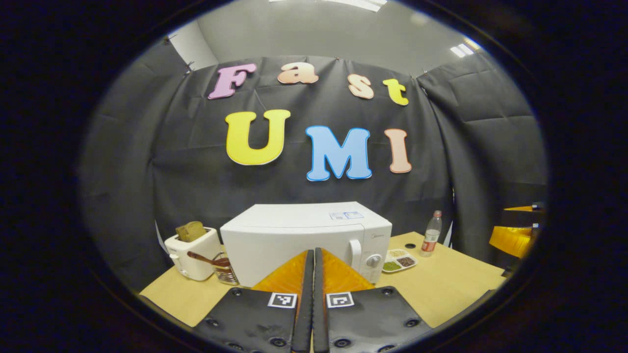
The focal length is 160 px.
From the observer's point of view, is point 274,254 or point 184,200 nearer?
point 274,254

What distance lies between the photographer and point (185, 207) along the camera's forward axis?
0.633 meters

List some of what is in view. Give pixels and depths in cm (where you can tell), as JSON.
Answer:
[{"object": "toaster", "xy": [204, 246], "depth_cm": 41.1}, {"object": "plastic bottle", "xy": [431, 240], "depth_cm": 46.4}, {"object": "door handle", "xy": [355, 253], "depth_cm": 32.9}, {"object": "dial", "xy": [374, 261], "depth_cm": 35.0}, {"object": "microwave", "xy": [304, 235], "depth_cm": 34.0}, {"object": "small glass holder", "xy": [225, 272]}]

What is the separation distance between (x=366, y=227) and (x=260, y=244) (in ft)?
0.853

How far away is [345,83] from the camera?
84.1cm

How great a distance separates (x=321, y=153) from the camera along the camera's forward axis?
2.701ft

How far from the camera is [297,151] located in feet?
2.623

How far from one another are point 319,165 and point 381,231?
550mm

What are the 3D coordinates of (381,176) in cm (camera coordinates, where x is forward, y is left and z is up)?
(85.5, -38.5, 2.7)

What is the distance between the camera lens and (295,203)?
814mm

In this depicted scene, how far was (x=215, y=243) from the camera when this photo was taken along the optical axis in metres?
0.503

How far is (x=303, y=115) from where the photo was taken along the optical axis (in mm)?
801

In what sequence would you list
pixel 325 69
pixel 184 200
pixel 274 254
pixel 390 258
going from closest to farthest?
1. pixel 274 254
2. pixel 390 258
3. pixel 184 200
4. pixel 325 69

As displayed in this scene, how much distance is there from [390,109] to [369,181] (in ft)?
2.038

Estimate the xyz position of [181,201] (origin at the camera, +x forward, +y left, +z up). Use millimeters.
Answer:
(628, 740, -132)

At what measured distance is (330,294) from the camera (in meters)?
0.063

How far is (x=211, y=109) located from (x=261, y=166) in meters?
0.527

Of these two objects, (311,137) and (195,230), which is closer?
(195,230)
